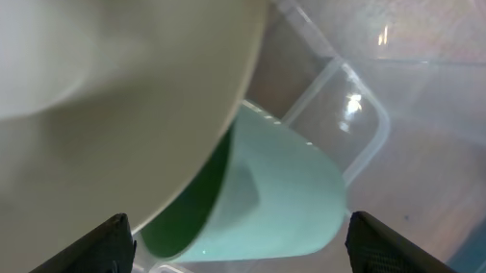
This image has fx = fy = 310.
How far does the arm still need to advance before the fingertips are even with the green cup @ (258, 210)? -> That'd be 2.1 cm.
